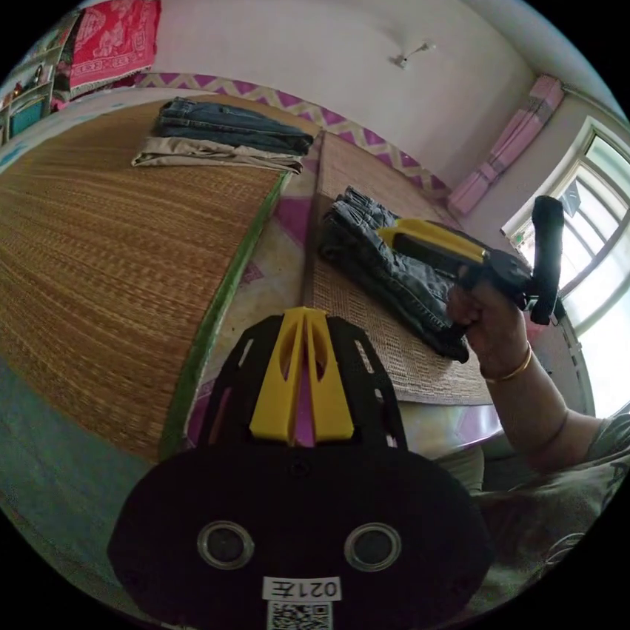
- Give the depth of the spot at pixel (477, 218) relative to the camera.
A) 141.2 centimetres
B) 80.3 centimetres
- A
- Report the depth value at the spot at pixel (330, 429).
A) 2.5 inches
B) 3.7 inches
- A
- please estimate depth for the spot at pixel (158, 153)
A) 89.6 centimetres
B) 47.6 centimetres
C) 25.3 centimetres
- C
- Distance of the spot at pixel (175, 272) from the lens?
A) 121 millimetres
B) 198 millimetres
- B
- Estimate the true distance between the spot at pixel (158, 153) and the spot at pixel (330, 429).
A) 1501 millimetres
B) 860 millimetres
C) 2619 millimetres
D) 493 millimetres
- D
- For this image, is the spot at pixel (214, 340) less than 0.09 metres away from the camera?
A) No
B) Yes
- A
